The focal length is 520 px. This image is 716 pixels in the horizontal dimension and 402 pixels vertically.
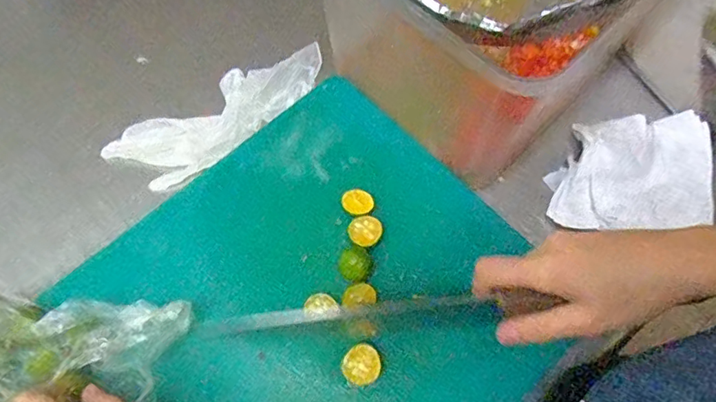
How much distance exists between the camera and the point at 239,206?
0.421 metres

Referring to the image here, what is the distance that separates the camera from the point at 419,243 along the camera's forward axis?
1.318 feet

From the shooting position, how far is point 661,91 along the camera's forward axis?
0.475 meters

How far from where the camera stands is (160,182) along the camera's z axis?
0.446 m

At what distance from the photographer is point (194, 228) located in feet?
1.348

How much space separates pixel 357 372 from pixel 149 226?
20.2cm

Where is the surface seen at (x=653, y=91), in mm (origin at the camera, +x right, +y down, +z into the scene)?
(275, -102, 480)

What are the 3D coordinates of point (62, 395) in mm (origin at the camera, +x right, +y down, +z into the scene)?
(-197, 130, 343)

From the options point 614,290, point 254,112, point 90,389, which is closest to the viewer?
point 614,290

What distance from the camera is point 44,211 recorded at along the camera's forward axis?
0.442 metres

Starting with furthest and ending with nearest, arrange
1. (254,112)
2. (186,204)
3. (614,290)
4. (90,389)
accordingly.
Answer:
(254,112) > (186,204) > (90,389) > (614,290)

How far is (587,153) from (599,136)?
0.066ft

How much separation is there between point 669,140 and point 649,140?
18mm

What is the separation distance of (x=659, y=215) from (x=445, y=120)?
0.191 meters

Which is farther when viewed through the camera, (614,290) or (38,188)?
(38,188)

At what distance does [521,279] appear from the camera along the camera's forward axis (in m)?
0.294

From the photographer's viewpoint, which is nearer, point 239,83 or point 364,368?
point 364,368

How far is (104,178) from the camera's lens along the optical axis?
454mm

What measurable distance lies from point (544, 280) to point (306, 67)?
0.293 m

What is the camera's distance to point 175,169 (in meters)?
0.449

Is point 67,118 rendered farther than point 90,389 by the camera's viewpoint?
Yes

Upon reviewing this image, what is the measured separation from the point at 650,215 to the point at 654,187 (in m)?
0.027

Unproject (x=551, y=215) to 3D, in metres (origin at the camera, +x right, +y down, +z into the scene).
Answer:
(0.161, 0.012, 0.430)
